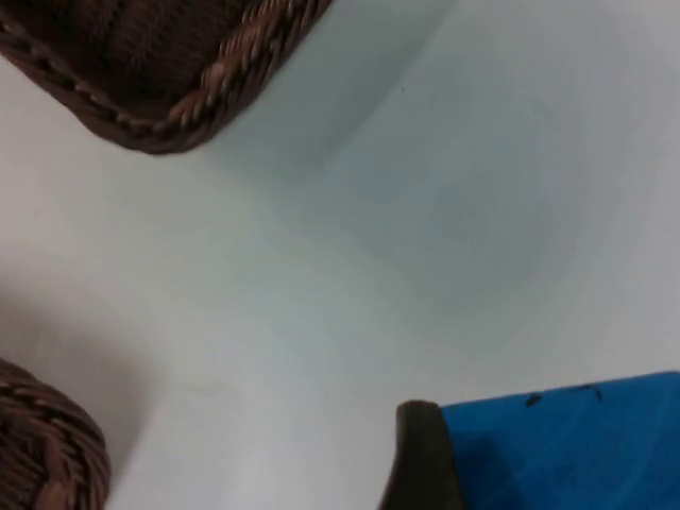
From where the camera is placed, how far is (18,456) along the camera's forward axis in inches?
12.02

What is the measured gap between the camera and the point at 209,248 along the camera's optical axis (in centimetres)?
33.4

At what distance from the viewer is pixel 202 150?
0.336 m

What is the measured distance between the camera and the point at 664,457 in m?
0.096

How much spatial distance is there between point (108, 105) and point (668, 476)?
0.798ft

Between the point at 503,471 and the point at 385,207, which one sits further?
the point at 385,207

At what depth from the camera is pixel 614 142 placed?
0.362 metres

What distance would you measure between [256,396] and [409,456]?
9.68 inches

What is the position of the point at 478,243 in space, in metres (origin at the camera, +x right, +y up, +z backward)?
(0.075, 0.016, -0.350)

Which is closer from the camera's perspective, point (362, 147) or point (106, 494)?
point (106, 494)

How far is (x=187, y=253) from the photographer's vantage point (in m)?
0.332

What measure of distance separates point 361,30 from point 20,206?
198 mm

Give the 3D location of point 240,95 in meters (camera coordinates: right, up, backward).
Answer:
(-0.041, 0.075, -0.272)

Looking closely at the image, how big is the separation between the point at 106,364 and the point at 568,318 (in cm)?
24.3

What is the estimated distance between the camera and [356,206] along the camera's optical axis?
34.4 cm

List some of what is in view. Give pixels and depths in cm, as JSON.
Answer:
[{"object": "blue cube", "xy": [564, 446], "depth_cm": 10.2}]

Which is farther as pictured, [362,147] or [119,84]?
[362,147]

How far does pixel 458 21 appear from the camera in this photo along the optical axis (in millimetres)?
356
